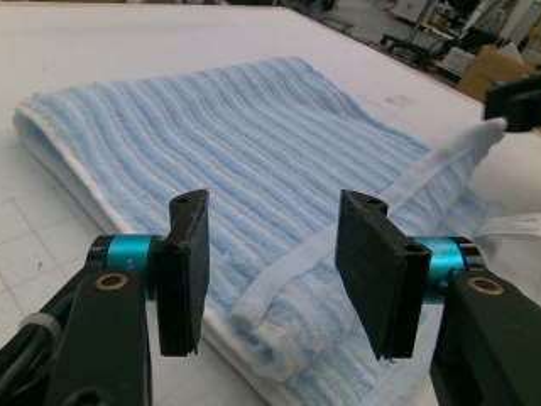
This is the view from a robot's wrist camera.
Report the point-to-point distance between the spot at x=120, y=146 and the spot at x=70, y=97. [centimeters] Number only. 4.0
What's the z-distance of the spot at x=200, y=366 from the camera in centimeters? Number only. 13.8
Say the depth of the spot at x=16, y=281. [centimeters] Number only. 13.8
For the log: distance between the spot at x=26, y=46 and the spot at x=168, y=24 in centimeters? Number only. 17.7
